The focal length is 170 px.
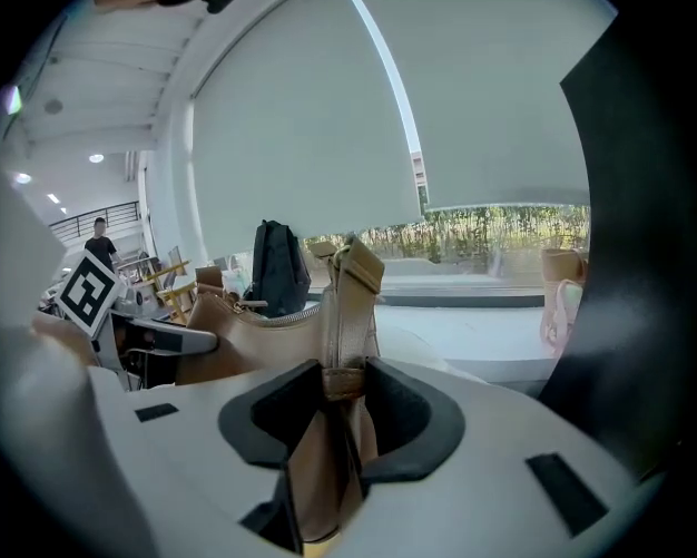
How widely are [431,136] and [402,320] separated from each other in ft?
2.183

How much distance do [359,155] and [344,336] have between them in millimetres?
668

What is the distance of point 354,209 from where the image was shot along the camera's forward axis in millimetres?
633

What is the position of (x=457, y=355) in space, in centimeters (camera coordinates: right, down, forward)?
(31.8, 22.8, 42.2)

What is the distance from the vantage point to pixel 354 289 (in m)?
0.111

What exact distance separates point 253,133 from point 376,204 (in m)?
0.832

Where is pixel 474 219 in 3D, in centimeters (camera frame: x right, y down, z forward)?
(68.6, -31.5, 75.6)

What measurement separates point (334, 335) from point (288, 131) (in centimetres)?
91.5

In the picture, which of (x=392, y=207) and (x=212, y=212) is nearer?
(x=392, y=207)

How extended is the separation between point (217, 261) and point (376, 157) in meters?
1.439

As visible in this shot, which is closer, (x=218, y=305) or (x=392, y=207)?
(x=218, y=305)

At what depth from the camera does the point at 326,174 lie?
618 millimetres

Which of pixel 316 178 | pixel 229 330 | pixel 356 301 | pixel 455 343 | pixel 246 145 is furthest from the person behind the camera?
pixel 246 145

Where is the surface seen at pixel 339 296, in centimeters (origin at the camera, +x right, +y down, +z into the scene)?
(-0.6, 1.2, 10.8)

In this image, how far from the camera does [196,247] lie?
45.81 inches

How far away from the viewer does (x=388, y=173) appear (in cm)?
53.3

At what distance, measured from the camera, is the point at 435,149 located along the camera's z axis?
1.359 feet

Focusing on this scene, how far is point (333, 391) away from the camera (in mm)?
91

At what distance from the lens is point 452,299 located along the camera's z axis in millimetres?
629

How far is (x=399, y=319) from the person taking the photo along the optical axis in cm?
65.6

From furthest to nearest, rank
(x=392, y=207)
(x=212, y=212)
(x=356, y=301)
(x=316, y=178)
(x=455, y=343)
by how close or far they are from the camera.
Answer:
1. (x=212, y=212)
2. (x=316, y=178)
3. (x=392, y=207)
4. (x=455, y=343)
5. (x=356, y=301)

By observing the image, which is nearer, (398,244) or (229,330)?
(229,330)

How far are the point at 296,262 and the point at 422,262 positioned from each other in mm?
751
